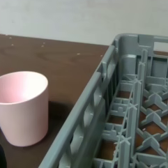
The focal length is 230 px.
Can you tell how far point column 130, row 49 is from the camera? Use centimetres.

Roughly 42.8cm from the viewpoint.

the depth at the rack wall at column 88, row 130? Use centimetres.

26.9cm from the camera.

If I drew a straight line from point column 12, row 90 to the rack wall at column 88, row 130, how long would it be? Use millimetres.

Best guess: 132mm.

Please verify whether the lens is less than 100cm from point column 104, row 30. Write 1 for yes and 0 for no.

1

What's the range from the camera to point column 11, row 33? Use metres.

About 0.727m.

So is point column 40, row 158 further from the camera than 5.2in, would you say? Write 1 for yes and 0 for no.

1

